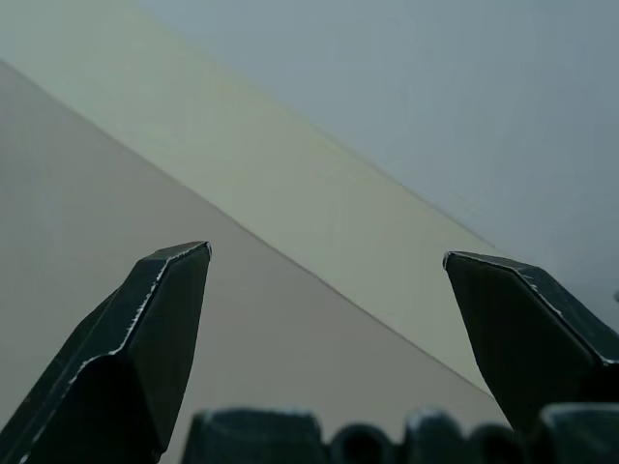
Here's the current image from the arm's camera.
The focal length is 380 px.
pixel x=145, y=299 camera range:
6.4cm
pixel x=513, y=283 depth (from camera):
7.2cm
estimated depth of pixel x=141, y=335:
6.0cm
pixel x=523, y=273 camera depth:
7.2cm
point-to-point distance pixel x=523, y=273–pixel x=524, y=420:
2.7cm
estimated 3D distance, pixel x=145, y=299 to pixel x=522, y=275:
6.8cm
pixel x=522, y=275 z-depth:
7.1cm
